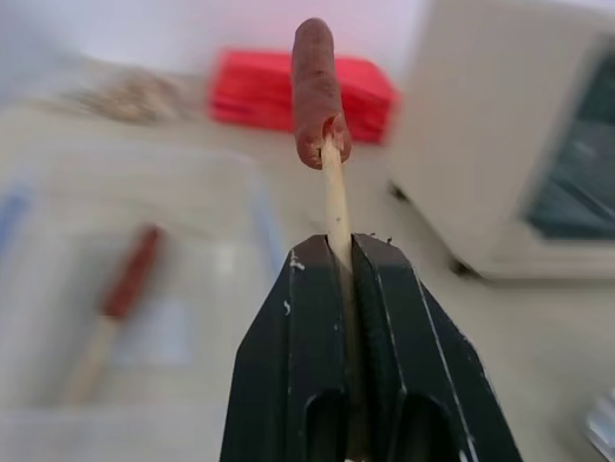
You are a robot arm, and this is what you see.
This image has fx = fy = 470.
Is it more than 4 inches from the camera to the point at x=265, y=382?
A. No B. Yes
A
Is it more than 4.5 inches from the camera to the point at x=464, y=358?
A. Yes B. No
B
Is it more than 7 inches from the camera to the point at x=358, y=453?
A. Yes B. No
B
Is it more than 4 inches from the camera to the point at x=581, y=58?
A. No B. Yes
B
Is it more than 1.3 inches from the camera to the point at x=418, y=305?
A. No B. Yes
B
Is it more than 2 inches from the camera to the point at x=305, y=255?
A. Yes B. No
A
